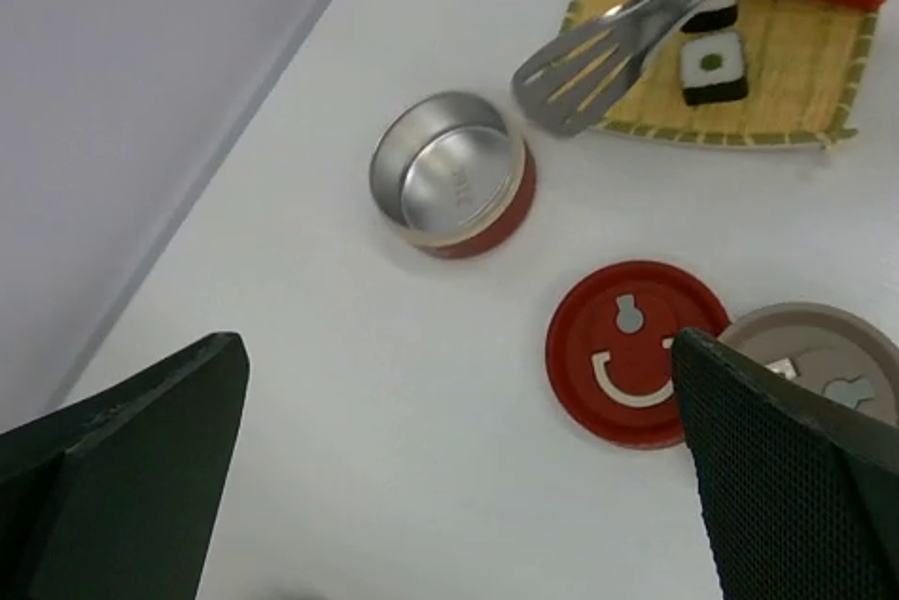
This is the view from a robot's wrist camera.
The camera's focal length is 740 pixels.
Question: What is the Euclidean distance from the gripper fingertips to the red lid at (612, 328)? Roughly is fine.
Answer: Around 332mm.

